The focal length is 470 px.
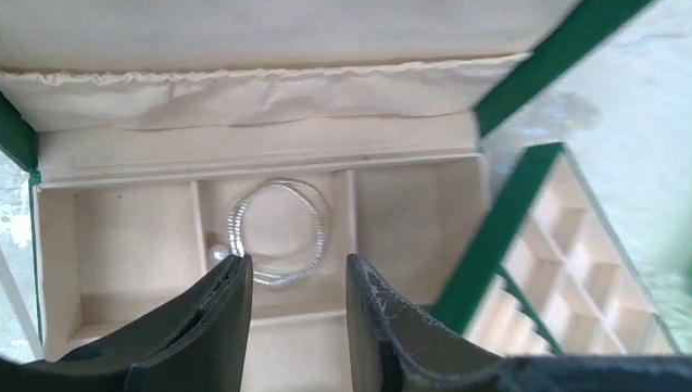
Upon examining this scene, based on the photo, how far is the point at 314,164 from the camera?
23.5 cm

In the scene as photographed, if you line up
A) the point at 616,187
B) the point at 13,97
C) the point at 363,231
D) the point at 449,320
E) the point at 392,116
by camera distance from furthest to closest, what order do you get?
the point at 616,187 → the point at 363,231 → the point at 392,116 → the point at 449,320 → the point at 13,97

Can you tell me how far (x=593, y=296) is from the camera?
0.924 feet

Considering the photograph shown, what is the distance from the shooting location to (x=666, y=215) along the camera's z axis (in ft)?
1.202

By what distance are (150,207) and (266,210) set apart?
67 mm

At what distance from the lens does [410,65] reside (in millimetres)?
200

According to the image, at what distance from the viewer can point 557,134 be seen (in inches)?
13.52

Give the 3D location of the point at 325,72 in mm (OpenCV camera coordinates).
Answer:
(-9, -51, 190)

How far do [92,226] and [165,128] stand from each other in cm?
8.7

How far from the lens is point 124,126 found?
20.4 centimetres

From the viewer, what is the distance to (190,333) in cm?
8.2

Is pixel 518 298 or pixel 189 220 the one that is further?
pixel 189 220

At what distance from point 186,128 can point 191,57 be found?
0.057 meters

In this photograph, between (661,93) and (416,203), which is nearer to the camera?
(416,203)

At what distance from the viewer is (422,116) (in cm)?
24.8

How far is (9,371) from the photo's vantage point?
3.7cm

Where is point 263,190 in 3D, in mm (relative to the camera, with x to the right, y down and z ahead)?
(-51, -3, 283)

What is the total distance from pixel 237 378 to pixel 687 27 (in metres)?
0.435

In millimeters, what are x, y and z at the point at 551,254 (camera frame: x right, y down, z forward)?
(112, 32, 263)

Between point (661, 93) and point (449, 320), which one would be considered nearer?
point (449, 320)

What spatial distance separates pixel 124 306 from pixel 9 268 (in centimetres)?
6.5

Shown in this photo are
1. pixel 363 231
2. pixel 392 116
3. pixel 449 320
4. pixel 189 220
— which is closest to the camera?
pixel 449 320

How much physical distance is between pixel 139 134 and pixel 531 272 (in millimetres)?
220
